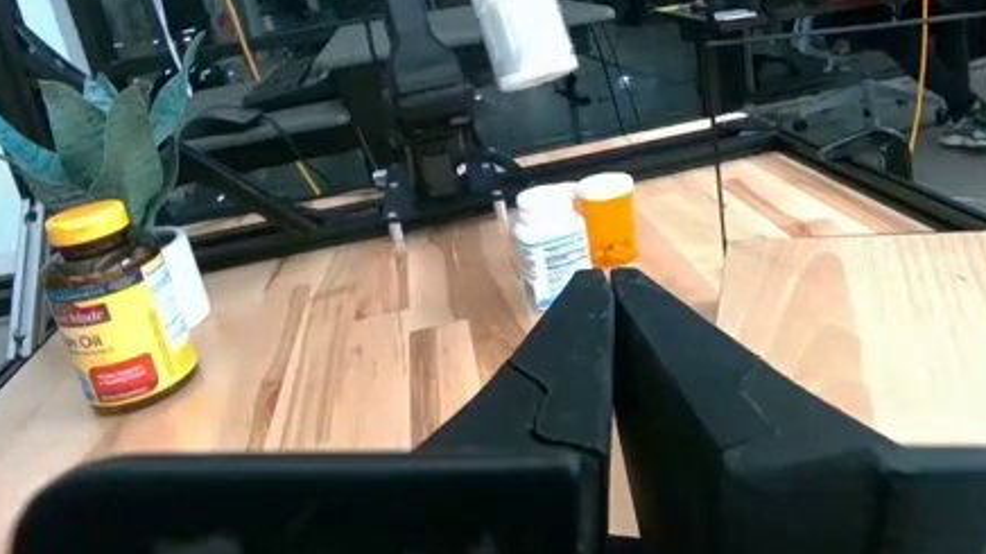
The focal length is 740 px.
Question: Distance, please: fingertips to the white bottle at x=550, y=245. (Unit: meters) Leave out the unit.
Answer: 0.412

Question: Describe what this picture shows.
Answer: A black gripper points across a wooden table with several pill and supplement bottles and a potted plant on it, with another robot arm mounted at the table's far edge and an office-like room in the background.

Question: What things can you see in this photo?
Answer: In view are a yellow-labelled jar with a yellow lid, a potted plant, a white bottle, an orange pill bottle with a white cap, black gripper fingers, a wooden tabletop, and a black robot arm, with office furniture behind.

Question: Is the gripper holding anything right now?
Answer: No, the black gripper's fingers are closed together with nothing visible between them.

